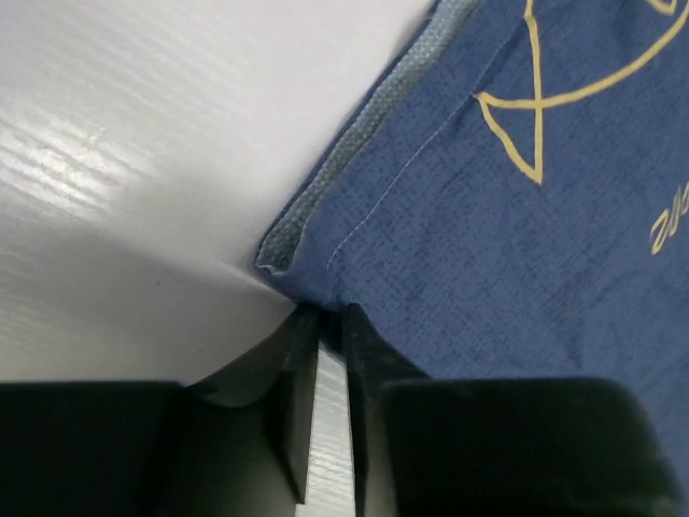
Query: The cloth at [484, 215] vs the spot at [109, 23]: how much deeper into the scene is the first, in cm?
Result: about 5.1cm
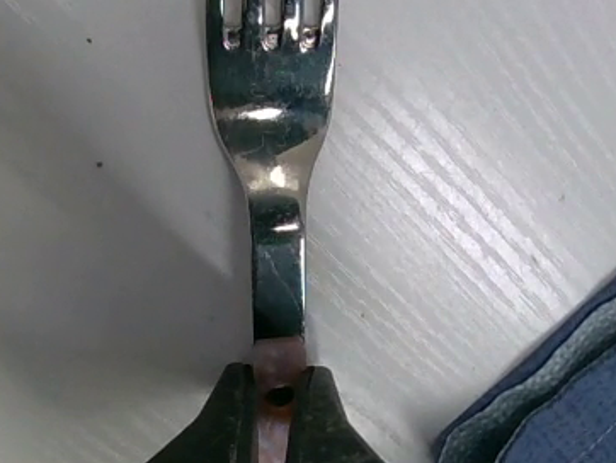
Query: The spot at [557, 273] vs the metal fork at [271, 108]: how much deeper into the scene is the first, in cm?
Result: about 3.1cm
